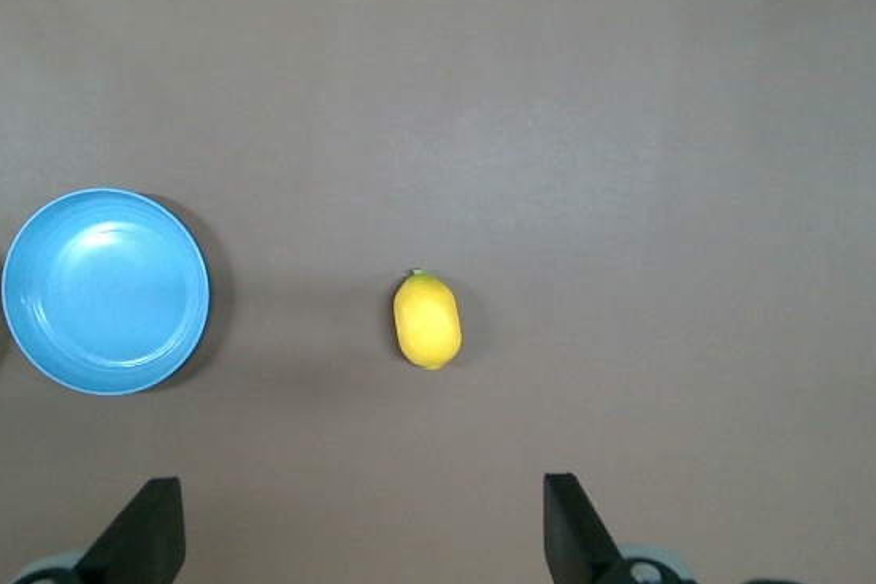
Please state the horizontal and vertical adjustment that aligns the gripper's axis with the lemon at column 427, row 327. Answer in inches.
1.3 in right, 1.7 in down
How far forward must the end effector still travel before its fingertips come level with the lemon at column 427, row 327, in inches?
14.7 in
